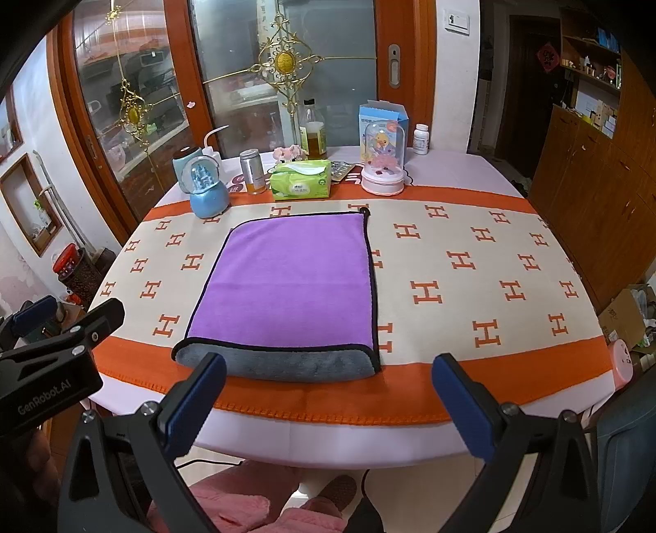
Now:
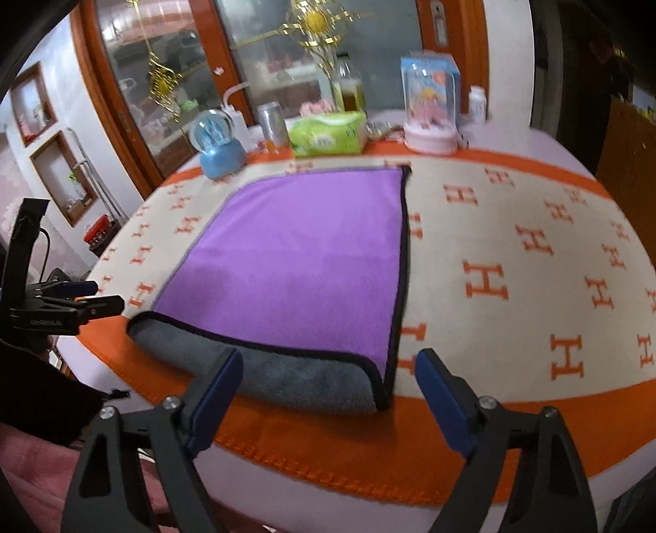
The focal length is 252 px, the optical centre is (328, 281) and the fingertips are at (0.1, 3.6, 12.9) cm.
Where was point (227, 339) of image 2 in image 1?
[268, 348]
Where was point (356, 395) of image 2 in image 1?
[363, 366]
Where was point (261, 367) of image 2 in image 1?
[298, 362]
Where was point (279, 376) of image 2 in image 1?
[313, 365]
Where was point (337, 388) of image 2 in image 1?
[351, 364]
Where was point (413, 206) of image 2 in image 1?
[374, 243]
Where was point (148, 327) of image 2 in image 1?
[192, 350]
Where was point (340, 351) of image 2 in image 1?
[347, 344]
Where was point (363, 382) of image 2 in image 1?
[365, 359]
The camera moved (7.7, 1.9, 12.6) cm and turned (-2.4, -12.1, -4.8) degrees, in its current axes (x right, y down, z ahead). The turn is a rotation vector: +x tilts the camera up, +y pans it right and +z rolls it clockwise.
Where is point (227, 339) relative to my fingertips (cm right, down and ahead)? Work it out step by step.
Same point in image 1: (268, 348)
Lens distortion: small
Corrected for the turn = (268, 348) rotated by (2.4, 12.1, 4.8) degrees = (318, 332)
Disparity in x = 318 - 227 = 91 px
Pixels from centre = 318 - 328 = -10 px
Depth = (focal length · move right - pixels from centre · move ahead) / disparity = (252 · 7.7 - (-10) · 12.6) / 91 = (1940.4 - (-126)) / 91 = 2066.4 / 91 = 22.7 cm
Right of the camera ≈ -9.9 cm
Down from the camera ≈ 5.6 cm
Offset = (right, down, depth) - fingertips = (-9.9, 5.6, 22.7) - (0.1, 3.6, 12.9) = (-10.0, 2.0, 9.8) cm
Between the fingers? no
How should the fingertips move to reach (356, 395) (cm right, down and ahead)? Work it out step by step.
Same point in image 1: (363, 366)
Lens distortion: small
Corrected for the turn = (363, 366) rotated by (2.4, 12.1, 4.8) degrees = (412, 363)
Disparity in x = 412 - 356 = 56 px
Pixels from centre = 412 - 328 = 84 px
Depth = (focal length · move right - pixels from centre · move ahead) / disparity = (252 · 7.7 - 84 · 12.6) / 56 = (1940.4 - 1058.4) / 56 = 882 / 56 = 15.8 cm
Right of the camera ≈ 1.9 cm
Down from the camera ≈ 7.7 cm
Offset = (right, down, depth) - fingertips = (1.9, 7.7, 15.8) - (0.1, 3.6, 12.9) = (1.8, 4.1, 2.9) cm
Between the fingers? no
